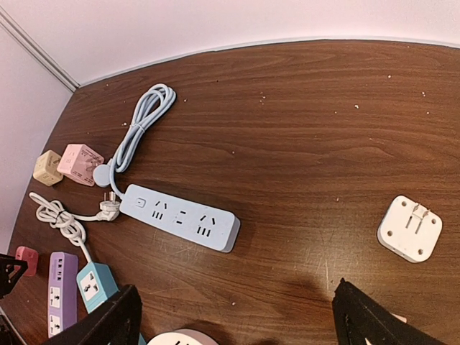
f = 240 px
Measure the gap from the fingertips to the power strip near (210,226). -> 17 cm
The white square adapter near (410,229) - right of the hand or not? Yes or no? -> yes
What's the depth to the white square adapter near (410,229)? -> 20 cm
